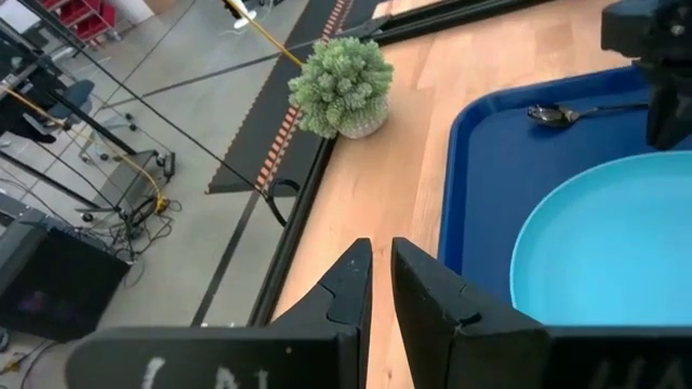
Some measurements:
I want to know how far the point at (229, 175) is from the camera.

87.4 in

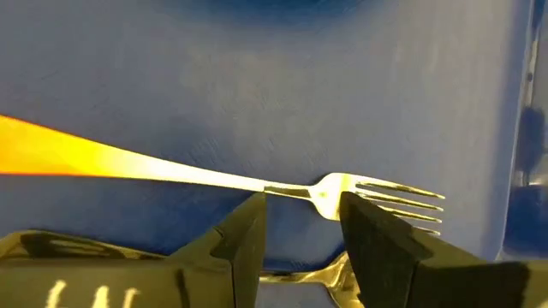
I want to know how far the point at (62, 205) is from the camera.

3.7 in

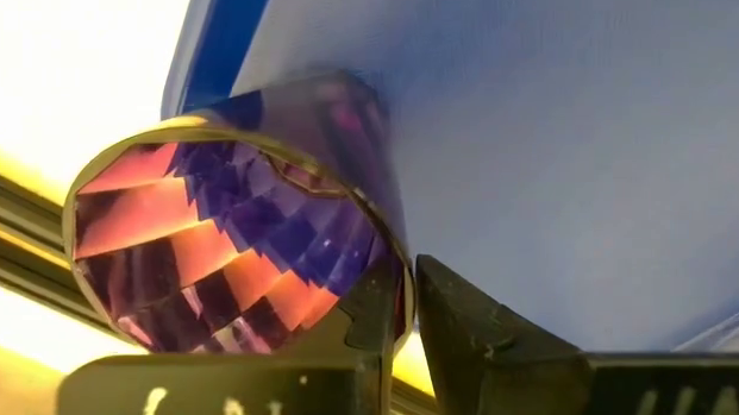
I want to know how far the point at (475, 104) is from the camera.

7.3 in

